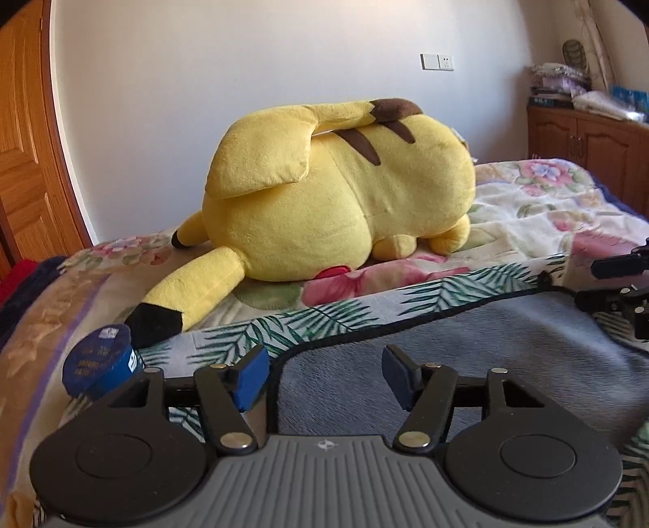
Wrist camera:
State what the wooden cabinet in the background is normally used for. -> It is used for storing household items.
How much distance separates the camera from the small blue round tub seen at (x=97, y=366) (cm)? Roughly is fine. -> 16 cm.
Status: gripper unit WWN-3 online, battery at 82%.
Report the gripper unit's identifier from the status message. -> WWN-3
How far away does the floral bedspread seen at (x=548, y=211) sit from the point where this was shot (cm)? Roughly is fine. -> 47 cm.
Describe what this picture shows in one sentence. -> A large yellow plush toy lies face down on a bed with floral and leaf-print covers, with a grey cloth, a small blue round container and black gripper parts in the foreground.
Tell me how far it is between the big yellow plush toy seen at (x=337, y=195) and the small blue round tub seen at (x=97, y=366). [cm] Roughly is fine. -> 30 cm.
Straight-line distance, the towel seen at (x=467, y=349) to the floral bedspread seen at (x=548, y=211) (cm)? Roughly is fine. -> 47 cm.
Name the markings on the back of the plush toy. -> Brown stripes
